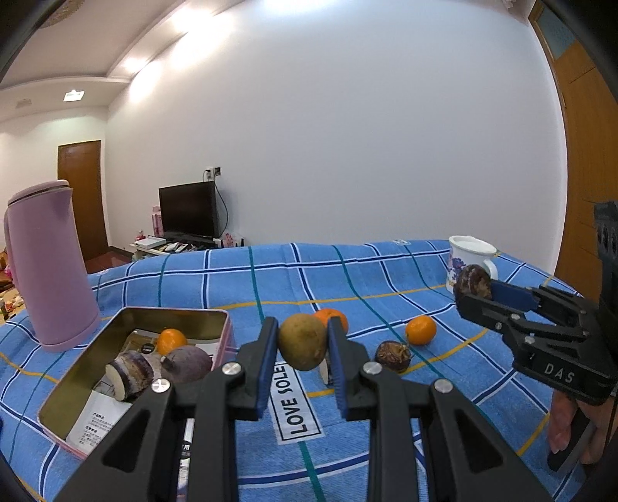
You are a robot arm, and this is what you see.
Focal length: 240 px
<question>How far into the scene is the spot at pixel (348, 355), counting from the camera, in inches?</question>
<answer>3.4 in or so.</answer>
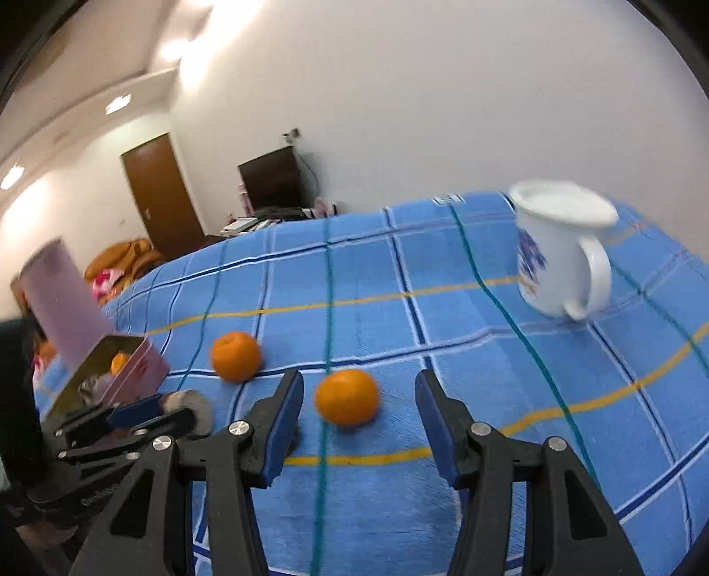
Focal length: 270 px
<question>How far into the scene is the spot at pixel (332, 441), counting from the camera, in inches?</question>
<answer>6.1 in or so.</answer>
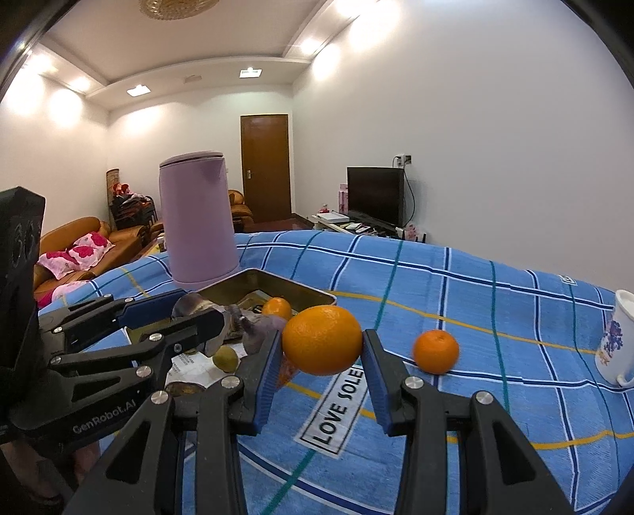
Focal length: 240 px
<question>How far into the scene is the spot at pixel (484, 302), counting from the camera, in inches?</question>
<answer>10.9 in or so.</answer>
